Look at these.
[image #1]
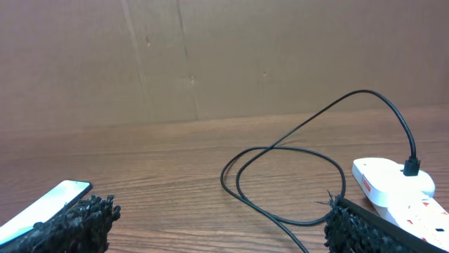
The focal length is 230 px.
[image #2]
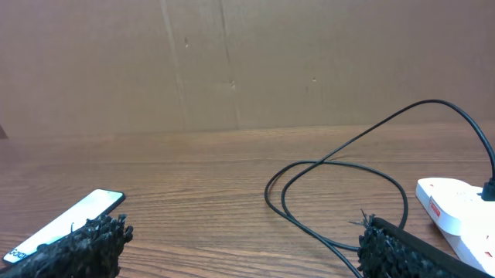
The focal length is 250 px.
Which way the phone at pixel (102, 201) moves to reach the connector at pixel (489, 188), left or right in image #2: right.
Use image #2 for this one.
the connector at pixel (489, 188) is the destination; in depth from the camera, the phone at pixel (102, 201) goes closer
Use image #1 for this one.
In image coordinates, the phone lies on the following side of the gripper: left.
